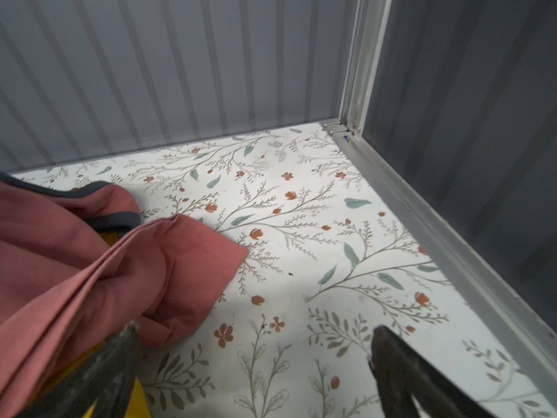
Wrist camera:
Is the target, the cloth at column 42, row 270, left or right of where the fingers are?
Confirmed: left.

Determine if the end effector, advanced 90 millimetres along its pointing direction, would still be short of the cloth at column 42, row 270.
No.

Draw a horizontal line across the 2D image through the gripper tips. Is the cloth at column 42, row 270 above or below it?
In the 2D image, the cloth at column 42, row 270 is above the gripper tips.

